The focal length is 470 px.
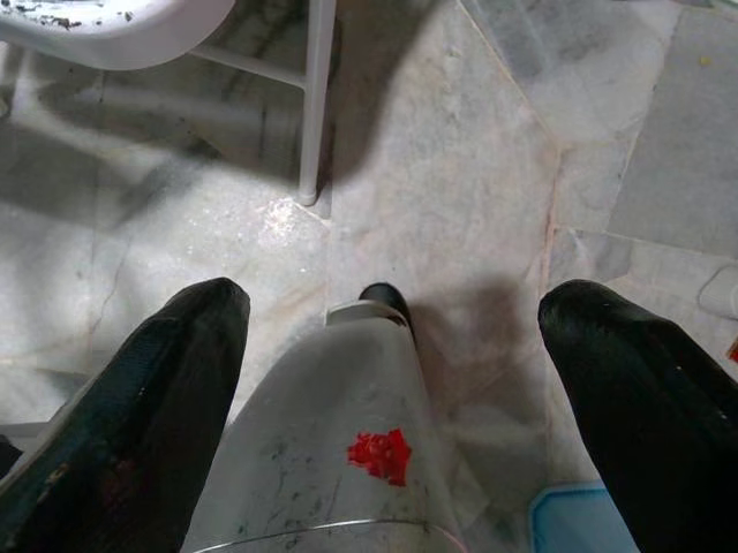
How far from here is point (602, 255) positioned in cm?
61.6

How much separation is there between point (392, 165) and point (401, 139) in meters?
0.04

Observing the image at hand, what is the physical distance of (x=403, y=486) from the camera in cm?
11.6

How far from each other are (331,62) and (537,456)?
586 millimetres

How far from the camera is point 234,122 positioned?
0.59 metres

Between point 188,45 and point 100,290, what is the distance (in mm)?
481

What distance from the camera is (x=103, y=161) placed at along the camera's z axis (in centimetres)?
58.7

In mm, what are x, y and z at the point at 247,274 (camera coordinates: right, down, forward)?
(-159, 5, 602)

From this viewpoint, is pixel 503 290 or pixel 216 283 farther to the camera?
pixel 503 290

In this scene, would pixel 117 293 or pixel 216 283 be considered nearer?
pixel 216 283

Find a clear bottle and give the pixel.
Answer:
(334, 448)

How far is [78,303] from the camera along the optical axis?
1.955 ft

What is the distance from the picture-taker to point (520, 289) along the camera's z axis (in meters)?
0.61

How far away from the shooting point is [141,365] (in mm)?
64

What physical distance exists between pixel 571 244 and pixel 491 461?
309 millimetres

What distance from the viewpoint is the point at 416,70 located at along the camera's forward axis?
0.60 meters

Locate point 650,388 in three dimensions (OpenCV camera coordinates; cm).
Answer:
(4.0, 1.7, 6.7)
